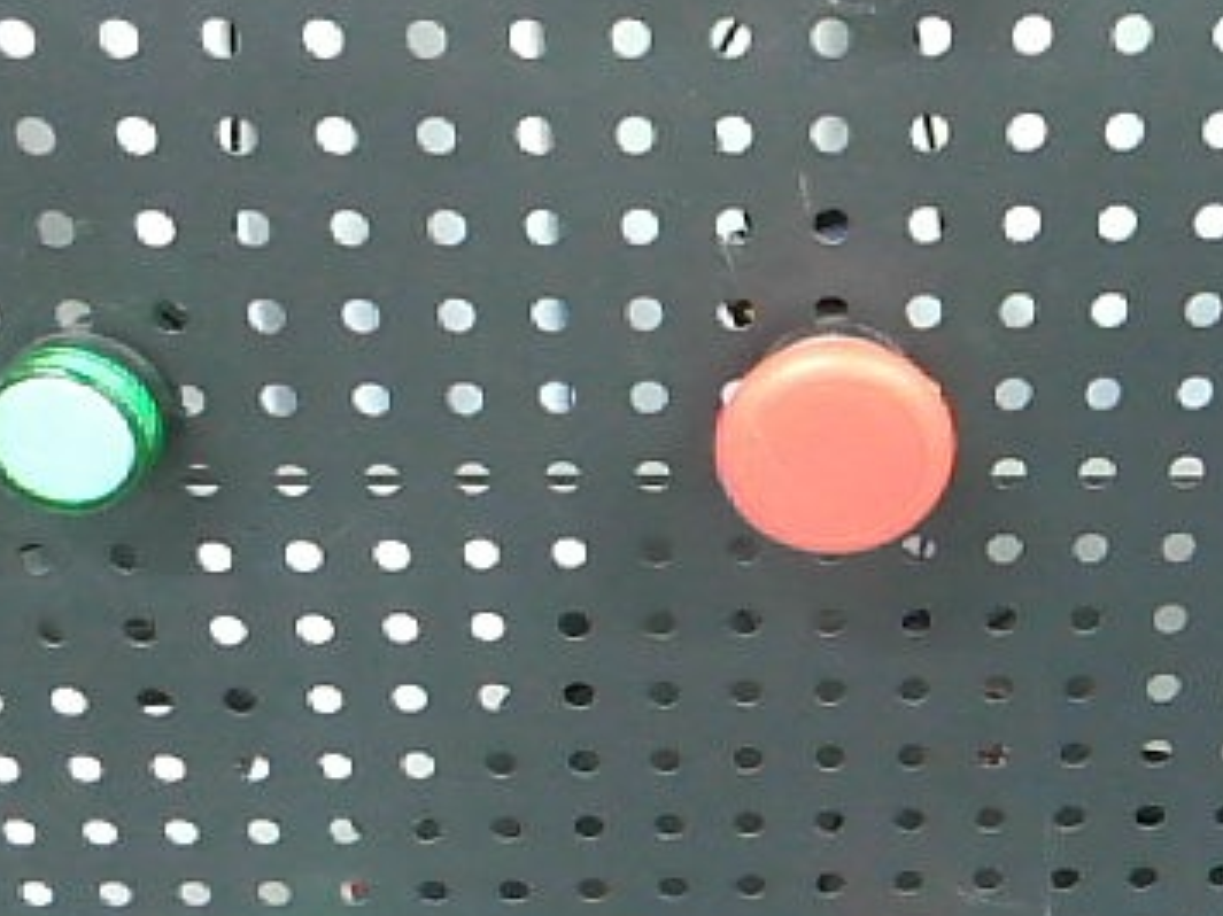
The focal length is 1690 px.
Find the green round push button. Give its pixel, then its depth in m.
(67, 425), 0.281 m
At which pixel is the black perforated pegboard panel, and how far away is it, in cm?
(473, 480), 29.9 cm
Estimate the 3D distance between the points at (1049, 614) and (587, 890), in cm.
11.1
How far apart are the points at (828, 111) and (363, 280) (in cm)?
8.2
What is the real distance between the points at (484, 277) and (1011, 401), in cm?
9.2
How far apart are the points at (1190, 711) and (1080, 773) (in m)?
0.03
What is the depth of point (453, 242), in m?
0.28
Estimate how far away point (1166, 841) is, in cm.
34.0
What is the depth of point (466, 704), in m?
0.32
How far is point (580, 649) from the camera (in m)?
0.32
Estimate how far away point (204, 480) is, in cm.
29.9
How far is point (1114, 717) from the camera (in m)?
0.32
